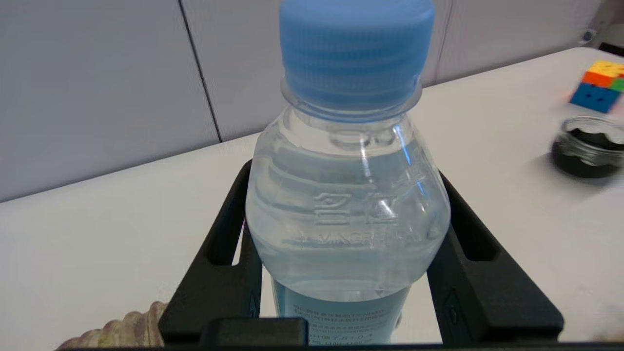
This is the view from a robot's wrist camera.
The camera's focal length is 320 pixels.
Can you tell how much farther the camera is from pixel column 535, row 175 than from pixel column 564, row 281? (in cm) Roughly is fine. Leave out the unit. 10
What is the distance between pixel column 564, row 281 and pixel column 148, row 242, measured point to point? (in cm) Roughly is fine. Leave out the unit. 42
What is the distance between the camera and pixel column 120, row 291? (in cm) Roughly is fine. Leave out the unit. 31
Pixel column 557, row 136 and pixel column 138, row 63: distance? (in cm) Roughly is fine. Leave out the unit. 52
How much distance lies between pixel column 535, row 175 and pixel column 120, row 291, point to point? (in cm) Roughly is fine. Leave out the unit. 49
What depth does the camera see pixel column 557, row 136 at? (in cm) Roughly is fine. Leave out the unit. 39
